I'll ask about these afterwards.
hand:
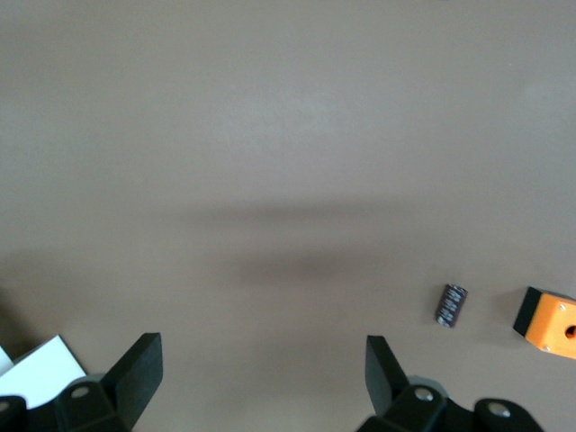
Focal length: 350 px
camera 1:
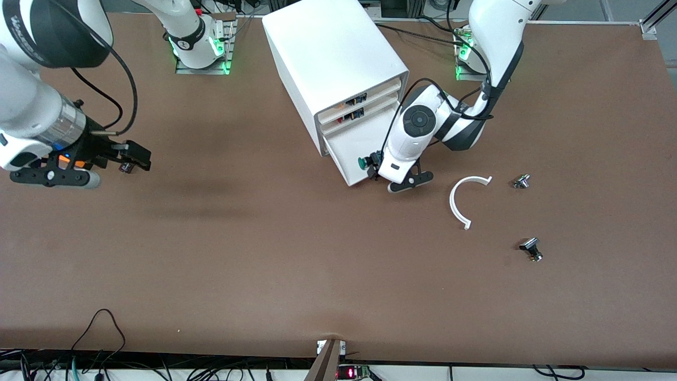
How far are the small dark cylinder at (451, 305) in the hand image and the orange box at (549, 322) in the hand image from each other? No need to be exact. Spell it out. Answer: thirteen centimetres
